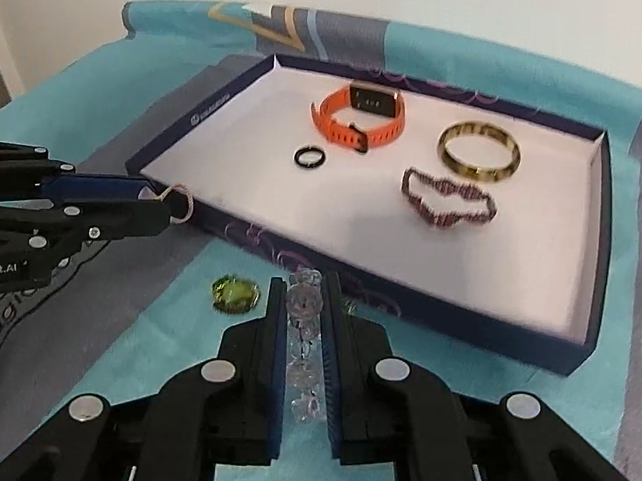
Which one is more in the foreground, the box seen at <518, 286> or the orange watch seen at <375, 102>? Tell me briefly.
Going with the box.

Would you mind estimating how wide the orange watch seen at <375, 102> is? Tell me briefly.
Around 70 mm, I'd say.

